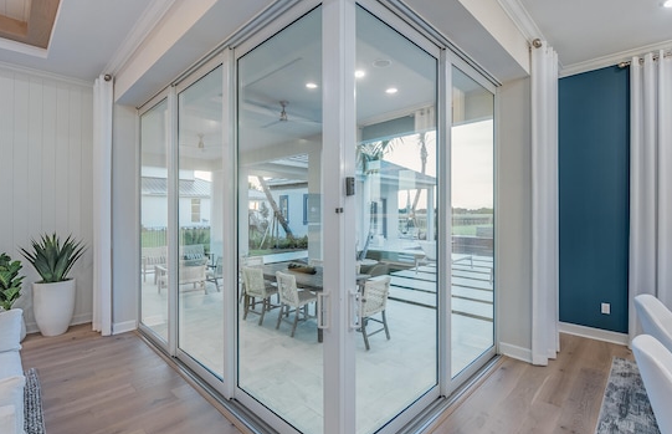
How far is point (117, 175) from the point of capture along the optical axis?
3801 mm

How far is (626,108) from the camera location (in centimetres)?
343

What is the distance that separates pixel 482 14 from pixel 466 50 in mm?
353

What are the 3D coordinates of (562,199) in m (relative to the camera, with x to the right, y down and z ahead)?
(2.51, -0.19, 3.80)

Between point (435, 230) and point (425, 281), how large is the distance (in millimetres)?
379

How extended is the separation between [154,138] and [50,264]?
1.71 meters

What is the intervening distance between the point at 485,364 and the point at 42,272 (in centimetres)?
447

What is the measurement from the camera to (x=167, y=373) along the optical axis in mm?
2778

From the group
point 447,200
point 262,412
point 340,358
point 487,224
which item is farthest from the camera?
point 487,224

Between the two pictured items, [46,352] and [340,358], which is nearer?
[340,358]

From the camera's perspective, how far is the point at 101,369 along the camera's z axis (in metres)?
2.82

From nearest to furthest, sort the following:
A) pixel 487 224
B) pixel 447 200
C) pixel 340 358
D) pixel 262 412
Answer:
1. pixel 340 358
2. pixel 262 412
3. pixel 447 200
4. pixel 487 224

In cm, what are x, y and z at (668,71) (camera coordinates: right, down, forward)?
(301, -131, 314)

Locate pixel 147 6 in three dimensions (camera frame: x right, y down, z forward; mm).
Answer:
(-1435, -1591, 2629)

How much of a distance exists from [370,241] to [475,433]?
1.32 meters

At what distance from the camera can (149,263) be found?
368 centimetres

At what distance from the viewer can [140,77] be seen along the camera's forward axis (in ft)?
10.1

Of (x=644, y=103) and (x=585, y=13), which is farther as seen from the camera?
(x=644, y=103)

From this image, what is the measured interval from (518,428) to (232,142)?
104 inches

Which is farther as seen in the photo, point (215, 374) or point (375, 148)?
point (215, 374)

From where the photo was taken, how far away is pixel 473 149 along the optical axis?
2.99 meters

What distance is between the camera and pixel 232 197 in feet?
8.03

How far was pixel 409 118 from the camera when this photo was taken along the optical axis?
243cm
